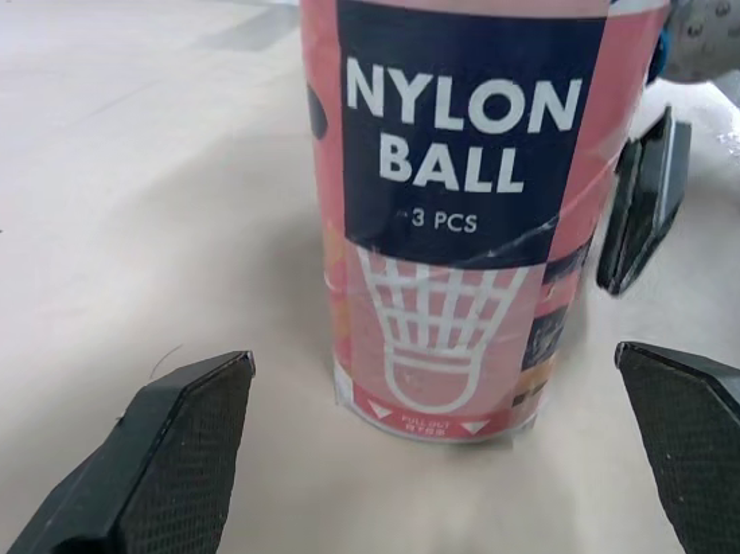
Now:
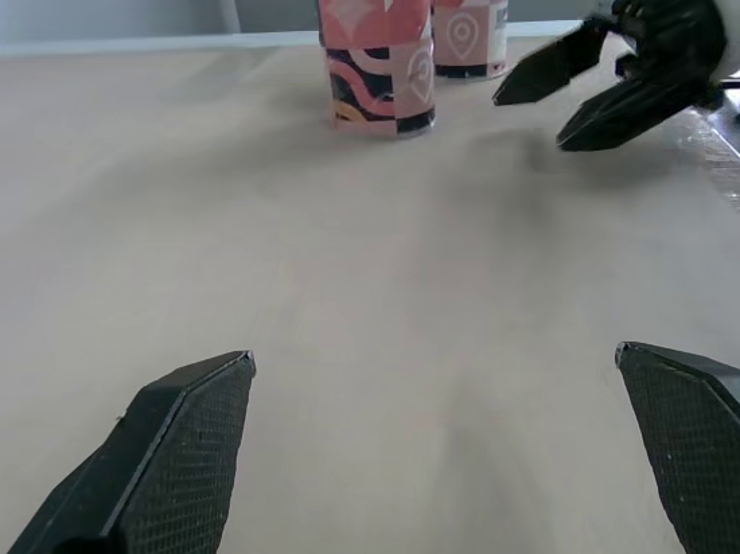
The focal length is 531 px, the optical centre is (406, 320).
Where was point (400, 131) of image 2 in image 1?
hidden
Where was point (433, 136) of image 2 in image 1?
hidden
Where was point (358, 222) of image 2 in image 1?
hidden
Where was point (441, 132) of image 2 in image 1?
hidden
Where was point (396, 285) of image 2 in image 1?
hidden
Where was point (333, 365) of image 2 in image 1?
hidden
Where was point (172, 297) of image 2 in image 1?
[207, 219]
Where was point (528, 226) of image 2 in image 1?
hidden
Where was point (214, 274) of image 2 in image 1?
[251, 203]
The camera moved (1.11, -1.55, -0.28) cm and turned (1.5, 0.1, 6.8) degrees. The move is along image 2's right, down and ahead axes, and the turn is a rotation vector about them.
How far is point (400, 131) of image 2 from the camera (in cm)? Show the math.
Same point in image 1: hidden, so can't triangulate
Depth ≈ 33.7 cm
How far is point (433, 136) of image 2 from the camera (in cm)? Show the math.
Same point in image 1: hidden, so can't triangulate
Depth ≈ 34.2 cm
